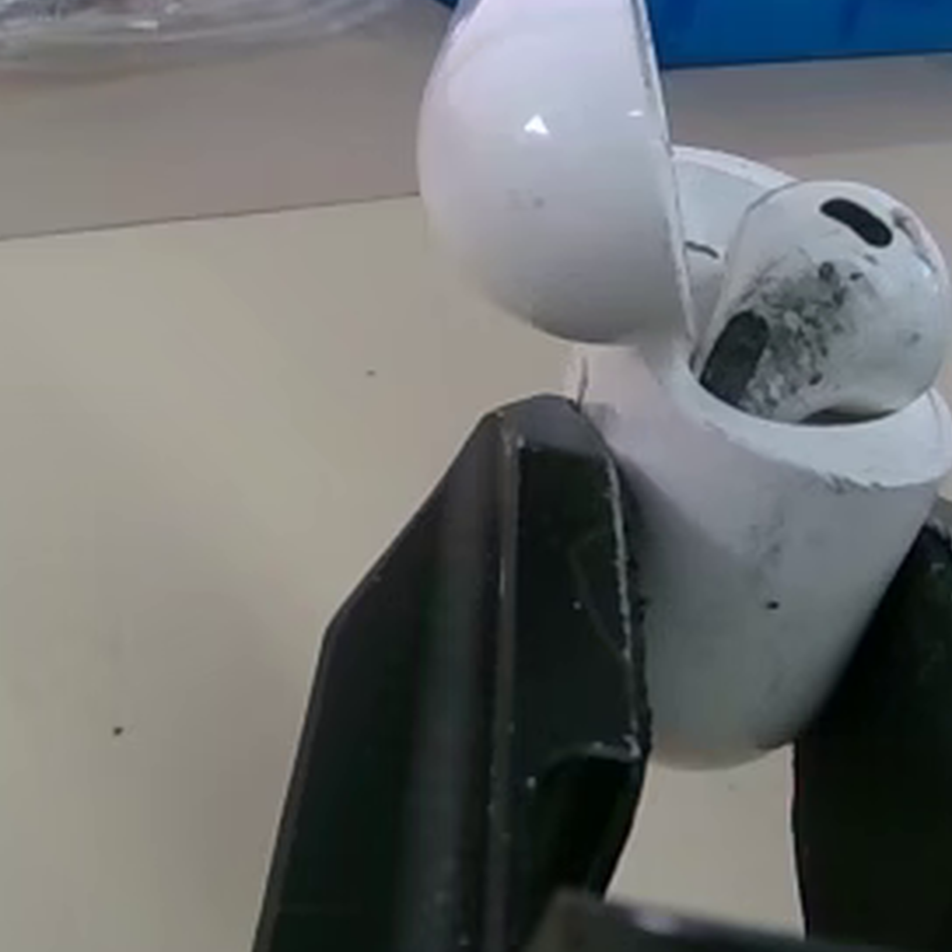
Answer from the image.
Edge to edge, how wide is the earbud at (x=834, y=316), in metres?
0.012 m
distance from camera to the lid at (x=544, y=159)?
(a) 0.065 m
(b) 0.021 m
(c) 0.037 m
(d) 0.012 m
(a)
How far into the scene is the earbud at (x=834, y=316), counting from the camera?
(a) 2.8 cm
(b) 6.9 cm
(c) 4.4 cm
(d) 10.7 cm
(b)
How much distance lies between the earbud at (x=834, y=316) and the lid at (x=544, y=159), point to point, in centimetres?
1.7 cm
